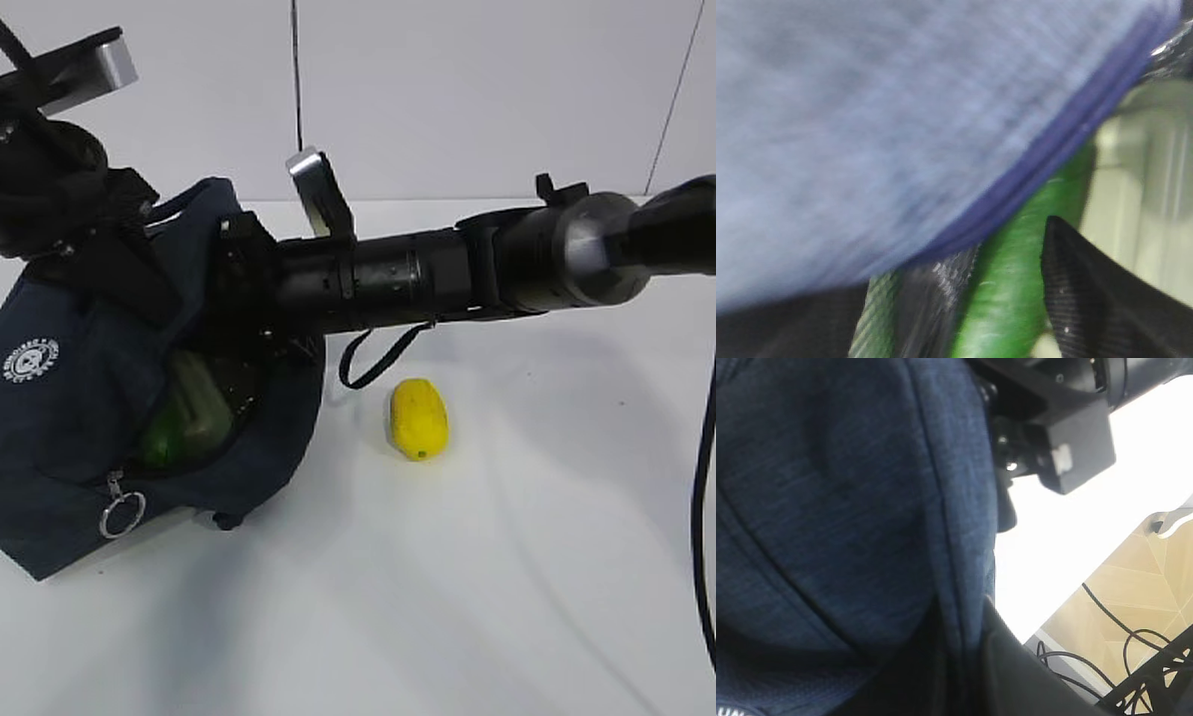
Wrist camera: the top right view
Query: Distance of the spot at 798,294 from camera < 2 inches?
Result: Nope.
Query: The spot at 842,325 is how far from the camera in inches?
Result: 3.8
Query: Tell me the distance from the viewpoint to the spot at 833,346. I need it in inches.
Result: 3.5
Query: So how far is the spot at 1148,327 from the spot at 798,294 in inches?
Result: 2.6
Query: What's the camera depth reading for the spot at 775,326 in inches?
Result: 2.5
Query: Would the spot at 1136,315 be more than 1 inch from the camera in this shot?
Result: Yep.
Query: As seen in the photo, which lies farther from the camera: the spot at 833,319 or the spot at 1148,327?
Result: spot at 833,319
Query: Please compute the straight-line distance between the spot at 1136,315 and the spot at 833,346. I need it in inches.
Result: 2.7
